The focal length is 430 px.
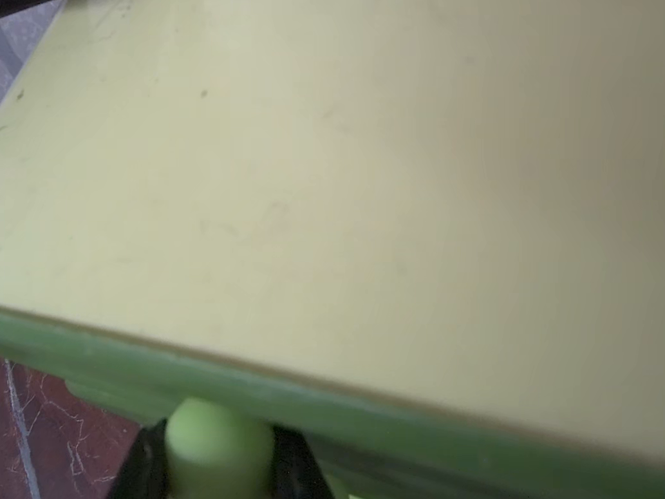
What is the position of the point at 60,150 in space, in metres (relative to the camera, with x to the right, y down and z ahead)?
(-0.070, -0.023, 0.097)

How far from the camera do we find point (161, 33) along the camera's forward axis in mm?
104

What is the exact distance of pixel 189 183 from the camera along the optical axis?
3.36 inches

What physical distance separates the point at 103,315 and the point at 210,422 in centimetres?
2.6

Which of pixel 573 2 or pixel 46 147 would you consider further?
pixel 46 147

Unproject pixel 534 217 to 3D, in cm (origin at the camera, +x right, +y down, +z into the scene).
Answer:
(2.7, -0.5, 7.0)

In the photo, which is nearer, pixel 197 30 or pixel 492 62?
pixel 492 62

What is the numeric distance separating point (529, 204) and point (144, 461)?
7.3cm

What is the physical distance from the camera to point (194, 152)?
8.8 cm

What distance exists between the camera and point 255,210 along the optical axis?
0.081m

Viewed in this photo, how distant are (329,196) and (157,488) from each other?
0.184 feet

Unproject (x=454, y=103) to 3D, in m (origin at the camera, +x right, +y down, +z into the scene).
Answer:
(0.019, -0.023, 0.078)

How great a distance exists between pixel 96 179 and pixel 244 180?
0.123 feet

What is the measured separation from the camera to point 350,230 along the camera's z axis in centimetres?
7.6

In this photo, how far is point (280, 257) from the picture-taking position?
7.6 cm

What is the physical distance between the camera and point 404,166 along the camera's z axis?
0.078 m

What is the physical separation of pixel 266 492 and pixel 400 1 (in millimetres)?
89

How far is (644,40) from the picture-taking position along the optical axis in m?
0.072

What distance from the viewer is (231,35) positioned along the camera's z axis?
9.3 centimetres

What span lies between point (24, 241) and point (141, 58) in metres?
0.053

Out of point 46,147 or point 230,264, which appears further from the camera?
point 46,147
